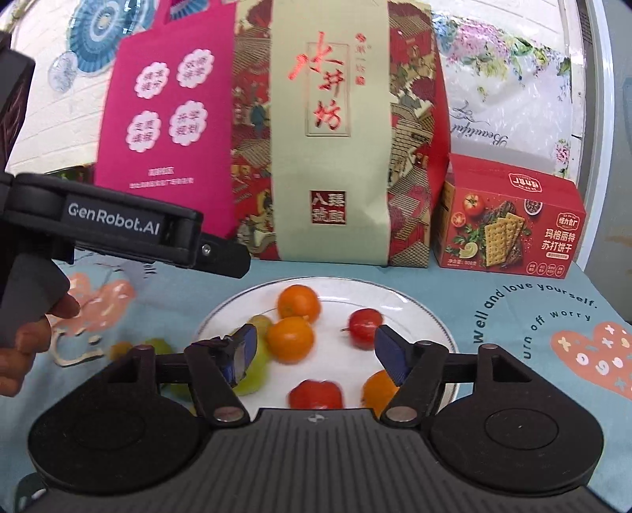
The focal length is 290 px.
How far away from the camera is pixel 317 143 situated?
12.14 inches

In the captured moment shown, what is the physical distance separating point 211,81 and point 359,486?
47.1 cm

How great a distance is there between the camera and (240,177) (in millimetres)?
349

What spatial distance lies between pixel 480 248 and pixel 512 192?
88mm

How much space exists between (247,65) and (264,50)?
0.029m

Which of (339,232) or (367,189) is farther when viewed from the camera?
(339,232)

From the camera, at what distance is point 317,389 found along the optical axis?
16.3 centimetres

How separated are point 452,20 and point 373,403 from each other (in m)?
0.567

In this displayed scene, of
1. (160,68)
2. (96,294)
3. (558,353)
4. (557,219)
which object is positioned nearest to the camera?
(558,353)

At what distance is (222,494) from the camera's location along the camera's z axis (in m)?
0.034

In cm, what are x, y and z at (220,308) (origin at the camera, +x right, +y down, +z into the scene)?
(-8.5, 4.5, 24.7)

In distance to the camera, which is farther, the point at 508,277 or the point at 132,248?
the point at 508,277

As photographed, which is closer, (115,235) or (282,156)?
(115,235)

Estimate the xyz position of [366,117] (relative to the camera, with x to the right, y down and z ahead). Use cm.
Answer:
(5.4, -15.5, 29.7)

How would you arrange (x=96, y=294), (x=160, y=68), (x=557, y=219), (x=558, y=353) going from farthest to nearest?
(x=160, y=68) → (x=557, y=219) → (x=96, y=294) → (x=558, y=353)

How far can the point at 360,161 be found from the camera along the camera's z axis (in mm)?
310

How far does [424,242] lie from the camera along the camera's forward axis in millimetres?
349

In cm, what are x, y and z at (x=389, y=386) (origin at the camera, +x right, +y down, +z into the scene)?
(4.4, 7.9, 16.5)

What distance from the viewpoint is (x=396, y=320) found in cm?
26.3

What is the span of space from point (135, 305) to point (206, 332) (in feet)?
0.370

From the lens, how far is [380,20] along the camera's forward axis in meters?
0.256

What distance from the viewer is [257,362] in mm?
189

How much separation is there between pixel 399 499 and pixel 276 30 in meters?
0.386
